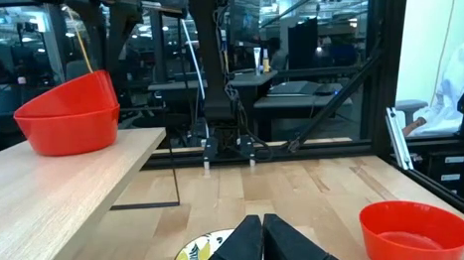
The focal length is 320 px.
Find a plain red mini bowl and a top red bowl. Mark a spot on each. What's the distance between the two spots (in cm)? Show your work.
Plain red mini bowl: pixel (418, 236), depth ≈ 42.6 cm
Top red bowl: pixel (84, 95), depth ≈ 37.3 cm
Offset across the image ≈ 45.6 cm
Depth offset = 42.6 − 37.3 = 5.3 cm
Total distance = √(offset across the image² + depth offset²) = √(45.6² + 5.3²) = 45.9 cm
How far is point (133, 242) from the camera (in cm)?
47.4
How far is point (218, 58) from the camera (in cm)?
64.5
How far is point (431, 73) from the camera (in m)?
1.853
